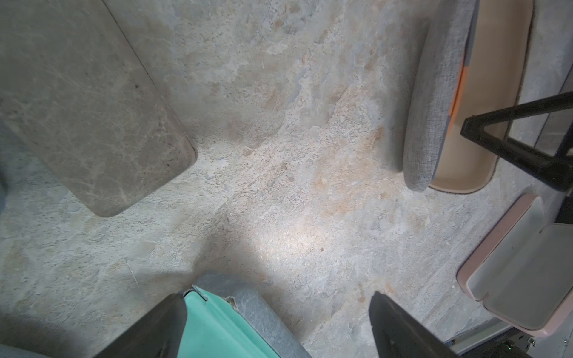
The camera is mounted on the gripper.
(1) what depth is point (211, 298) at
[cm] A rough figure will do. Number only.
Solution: 17
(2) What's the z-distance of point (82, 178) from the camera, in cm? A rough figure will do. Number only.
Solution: 11
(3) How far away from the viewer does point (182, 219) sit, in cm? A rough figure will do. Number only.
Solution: 16
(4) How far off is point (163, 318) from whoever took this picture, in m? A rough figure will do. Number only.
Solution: 0.08
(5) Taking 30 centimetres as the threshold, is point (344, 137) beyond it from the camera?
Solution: Nope.
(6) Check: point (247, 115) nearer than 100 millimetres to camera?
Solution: Nope.
